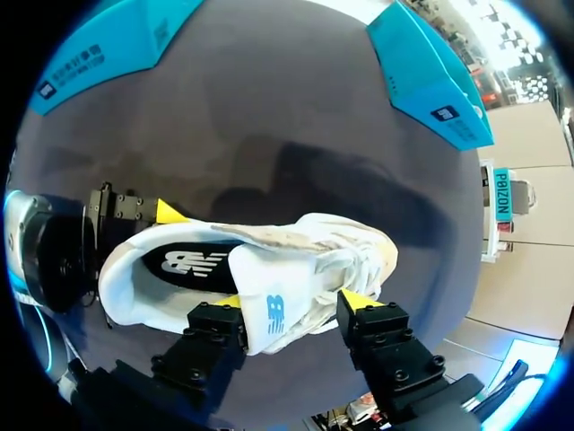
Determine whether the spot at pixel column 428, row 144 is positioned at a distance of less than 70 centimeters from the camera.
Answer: Yep
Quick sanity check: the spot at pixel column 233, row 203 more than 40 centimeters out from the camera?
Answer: Nope
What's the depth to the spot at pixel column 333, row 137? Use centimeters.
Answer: 23.6 centimeters
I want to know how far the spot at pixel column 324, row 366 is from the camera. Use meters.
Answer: 0.242 meters
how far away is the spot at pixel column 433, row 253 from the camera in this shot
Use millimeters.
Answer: 335 millimeters
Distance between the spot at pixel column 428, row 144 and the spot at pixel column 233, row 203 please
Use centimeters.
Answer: 41.0 centimeters
